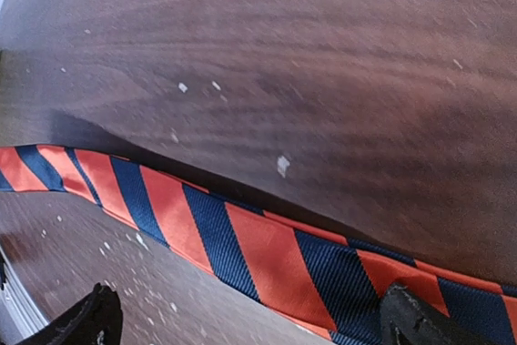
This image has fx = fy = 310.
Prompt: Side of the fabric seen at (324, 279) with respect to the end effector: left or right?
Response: Right.

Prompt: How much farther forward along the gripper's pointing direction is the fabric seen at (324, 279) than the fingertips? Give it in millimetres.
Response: ~10 millimetres.

